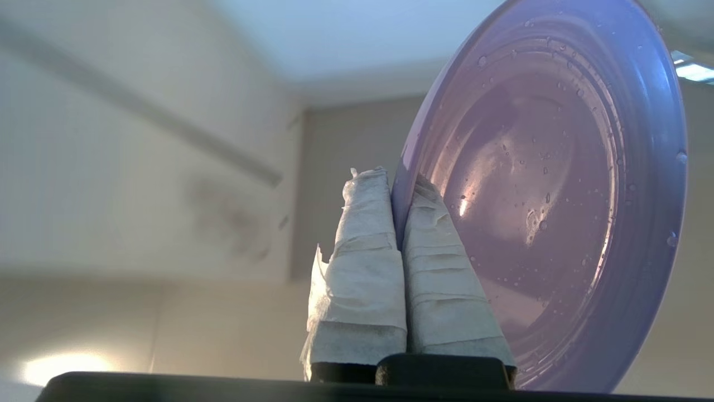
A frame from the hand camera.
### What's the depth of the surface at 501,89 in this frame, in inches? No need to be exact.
about 7 in

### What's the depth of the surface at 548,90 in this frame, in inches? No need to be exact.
about 7 in

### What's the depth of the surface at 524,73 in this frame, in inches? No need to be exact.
about 7 in

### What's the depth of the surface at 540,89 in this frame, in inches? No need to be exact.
about 7 in

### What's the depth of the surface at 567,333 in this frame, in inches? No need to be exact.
about 8 in

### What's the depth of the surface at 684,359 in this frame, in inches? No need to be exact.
about 16 in

